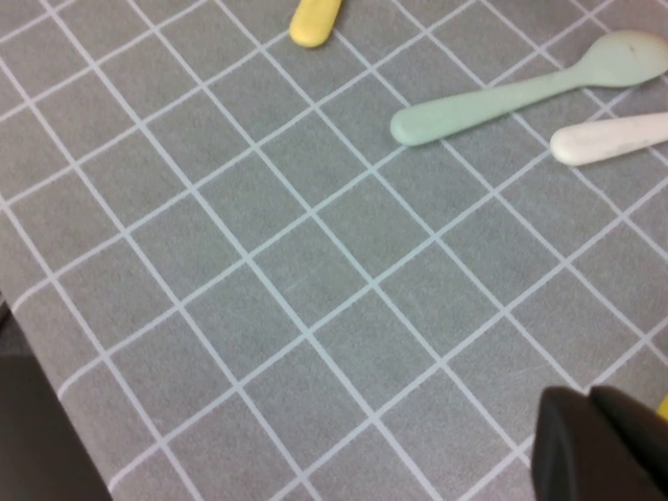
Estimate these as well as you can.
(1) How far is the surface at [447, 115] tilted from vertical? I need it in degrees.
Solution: 80
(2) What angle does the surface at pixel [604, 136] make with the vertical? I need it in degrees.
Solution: 88
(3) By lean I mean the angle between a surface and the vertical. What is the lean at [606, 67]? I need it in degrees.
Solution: 73
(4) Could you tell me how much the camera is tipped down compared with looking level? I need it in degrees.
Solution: 67
